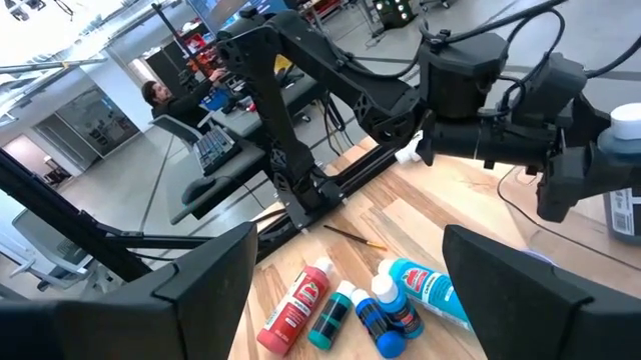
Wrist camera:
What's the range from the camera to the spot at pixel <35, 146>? 4557mm
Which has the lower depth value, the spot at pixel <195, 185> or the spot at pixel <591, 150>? The spot at pixel <591, 150>
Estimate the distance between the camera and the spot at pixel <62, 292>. 3063mm
